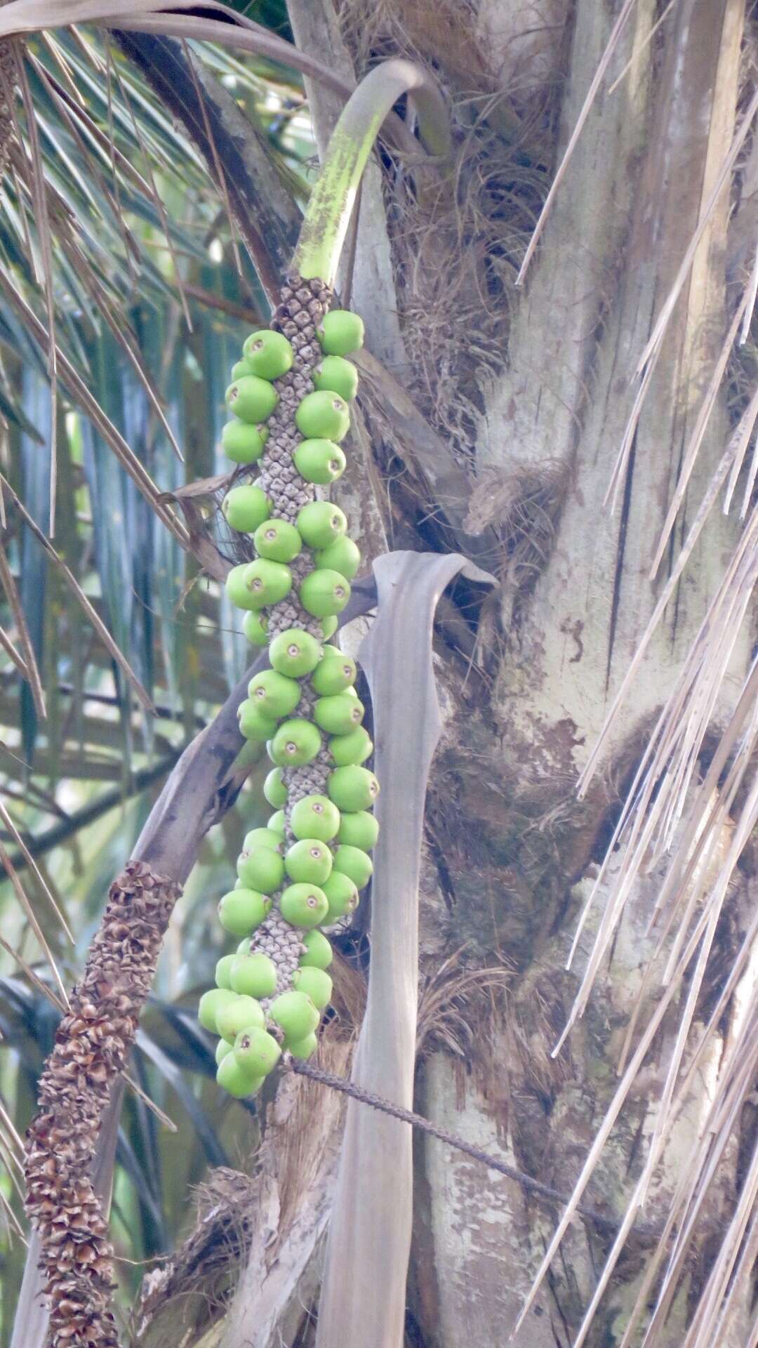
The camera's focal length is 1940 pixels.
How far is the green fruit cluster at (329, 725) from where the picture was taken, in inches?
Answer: about 60.5 in
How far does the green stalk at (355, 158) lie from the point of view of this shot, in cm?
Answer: about 155.2 cm
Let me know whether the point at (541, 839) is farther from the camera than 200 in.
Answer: no
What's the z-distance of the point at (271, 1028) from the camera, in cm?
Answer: about 145.1 cm
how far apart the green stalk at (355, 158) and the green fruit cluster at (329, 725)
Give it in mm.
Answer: about 453 mm
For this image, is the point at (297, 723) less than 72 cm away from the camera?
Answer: no
